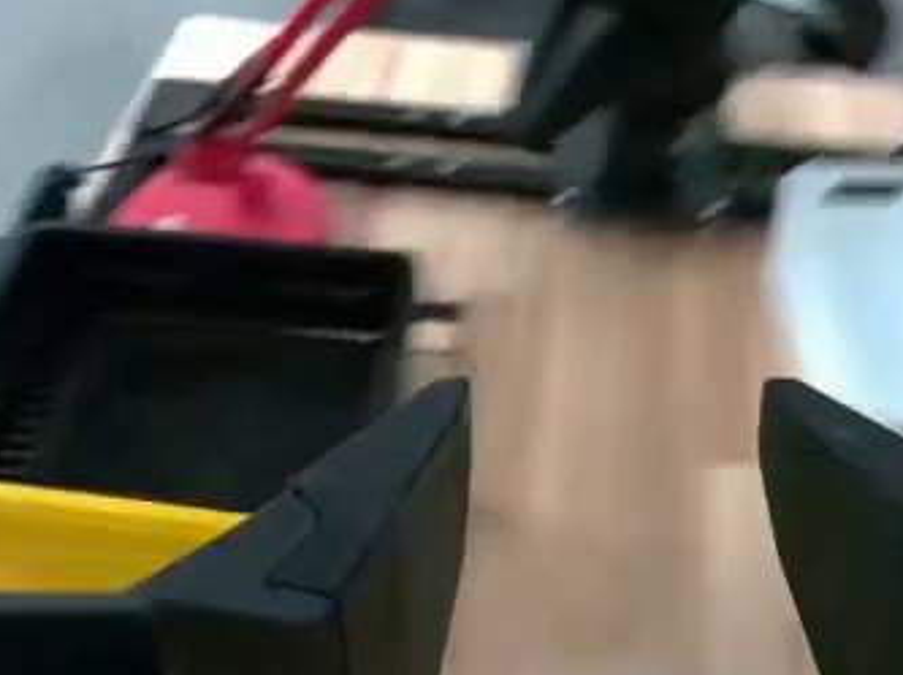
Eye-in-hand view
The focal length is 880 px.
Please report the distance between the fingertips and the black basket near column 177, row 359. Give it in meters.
0.296
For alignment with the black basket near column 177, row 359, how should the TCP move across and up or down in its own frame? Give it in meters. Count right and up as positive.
(-0.162, -0.101)
